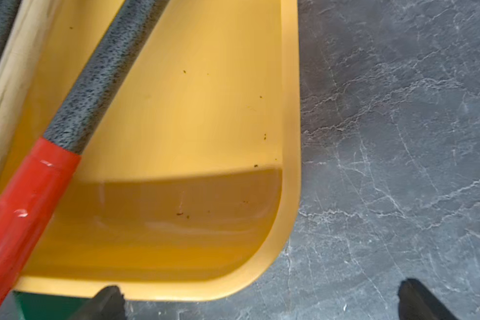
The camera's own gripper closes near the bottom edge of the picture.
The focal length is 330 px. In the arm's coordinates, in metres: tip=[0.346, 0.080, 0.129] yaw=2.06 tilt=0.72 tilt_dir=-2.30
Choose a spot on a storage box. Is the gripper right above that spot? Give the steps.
Storage box: at (286, 45)
Going straight down, the gripper lands at: (315, 253)
Error right in the image ≈ -0.001 m
Error up in the image ≈ 0.097 m
Image right, in the arm's axes = (cos(yaw), sin(yaw)) = (cos(2.06), sin(2.06)) = (-0.470, 0.883)
Image up, in the arm's axes = (-sin(yaw), cos(yaw)) = (-0.883, -0.470)
Move = error right * image right + error up * image up = -0.001 * (-0.470, 0.883) + 0.097 * (-0.883, -0.470) = (-0.085, -0.046) m
Goal = tip + move = (0.346, 0.080) + (-0.085, -0.046) = (0.261, 0.034) m
Distance to move = sqrt((-0.085)^2 + (-0.046)^2) = 0.097 m
Lined up (within 0.02 m)? 0.097 >= 0.02, so no
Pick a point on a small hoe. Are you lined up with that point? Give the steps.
Small hoe: at (131, 19)
Going straight down, the gripper lands at: (315, 253)
Error right in the image ≈ -0.096 m
Error up in the image ≈ 0.127 m
Image right, in the arm's axes = (cos(yaw), sin(yaw)) = (cos(2.06), sin(2.06)) = (-0.470, 0.883)
Image up, in the arm's axes = (-sin(yaw), cos(yaw)) = (-0.883, -0.470)
Move = error right * image right + error up * image up = -0.096 * (-0.470, 0.883) + 0.127 * (-0.883, -0.470) = (-0.067, -0.144) m
Goal = tip + move = (0.346, 0.080) + (-0.067, -0.144) = (0.279, -0.064) m
Distance to move = sqrt((-0.067)^2 + (-0.144)^2) = 0.159 m
Lined up (within 0.02 m)? 0.159 >= 0.02, so no
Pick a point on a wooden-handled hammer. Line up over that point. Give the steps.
Wooden-handled hammer: at (25, 35)
Going straight down, the gripper lands at: (315, 253)
Error right in the image ≈ -0.180 m
Error up in the image ≈ 0.129 m
Image right, in the arm's axes = (cos(yaw), sin(yaw)) = (cos(2.06), sin(2.06)) = (-0.470, 0.883)
Image up, in the arm's axes = (-sin(yaw), cos(yaw)) = (-0.883, -0.470)
Move = error right * image right + error up * image up = -0.180 * (-0.470, 0.883) + 0.129 * (-0.883, -0.470) = (-0.029, -0.220) m
Goal = tip + move = (0.346, 0.080) + (-0.029, -0.220) = (0.317, -0.140) m
Distance to move = sqrt((-0.029)^2 + (-0.220)^2) = 0.222 m
Lined up to begin with (within 0.02 m)? 0.222 >= 0.02, so no
